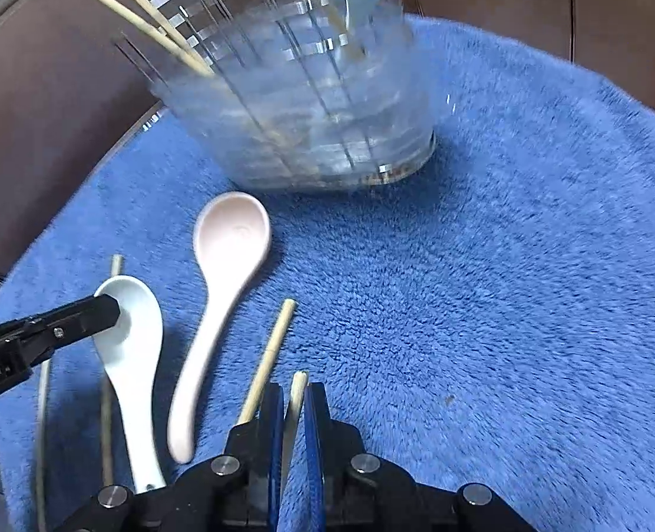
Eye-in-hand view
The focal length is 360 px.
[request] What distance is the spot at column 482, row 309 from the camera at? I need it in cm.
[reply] The spot at column 482, row 309 sits about 15.2 cm away.
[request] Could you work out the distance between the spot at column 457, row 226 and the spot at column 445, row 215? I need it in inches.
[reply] It's about 0.4 in.
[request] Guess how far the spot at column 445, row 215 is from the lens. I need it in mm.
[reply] That's 183 mm.
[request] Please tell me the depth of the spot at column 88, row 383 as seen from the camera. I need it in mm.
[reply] It's 202 mm away.
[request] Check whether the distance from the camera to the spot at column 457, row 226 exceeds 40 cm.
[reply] No.
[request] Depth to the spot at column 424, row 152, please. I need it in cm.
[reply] 19.5 cm from the camera.
